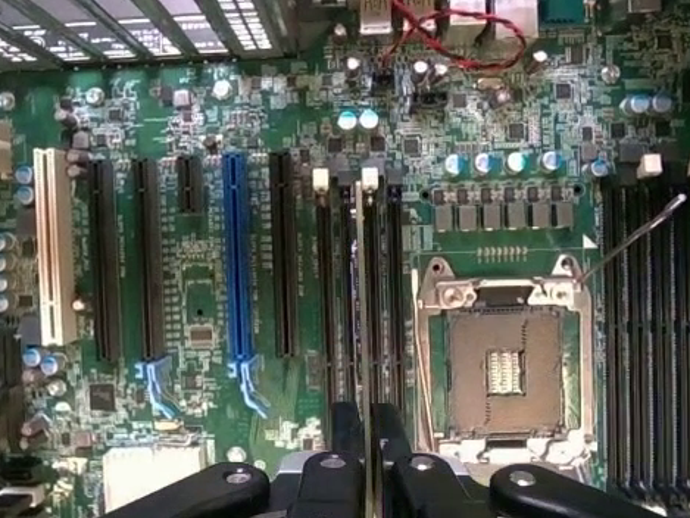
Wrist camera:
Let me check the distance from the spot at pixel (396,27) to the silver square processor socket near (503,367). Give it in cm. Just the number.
15.5
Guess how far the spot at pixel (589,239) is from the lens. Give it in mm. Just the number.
258
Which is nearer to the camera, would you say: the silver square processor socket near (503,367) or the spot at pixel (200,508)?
spot at pixel (200,508)
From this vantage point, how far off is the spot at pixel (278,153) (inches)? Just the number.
9.9
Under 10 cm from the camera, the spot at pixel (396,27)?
No.
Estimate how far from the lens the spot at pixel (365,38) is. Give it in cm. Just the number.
24.7
